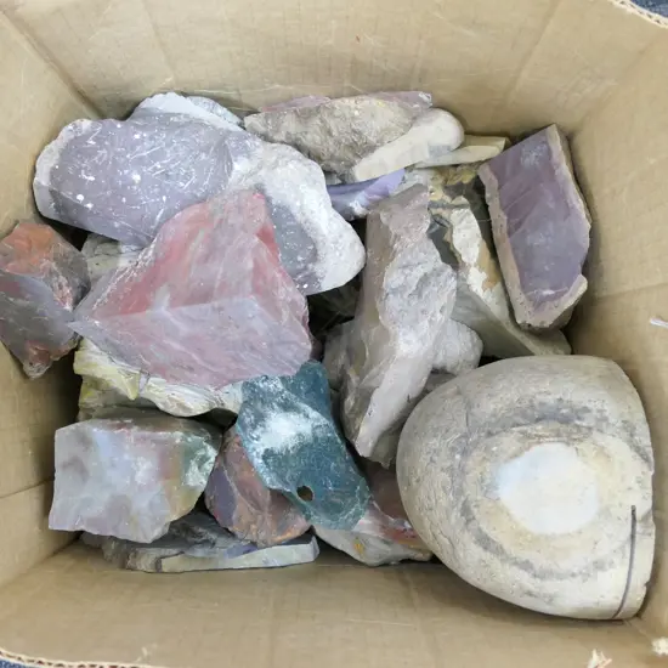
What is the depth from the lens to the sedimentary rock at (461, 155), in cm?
51.5
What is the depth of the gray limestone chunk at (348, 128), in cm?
51.2
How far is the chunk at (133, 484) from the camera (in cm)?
47.0
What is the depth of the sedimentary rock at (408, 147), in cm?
49.2
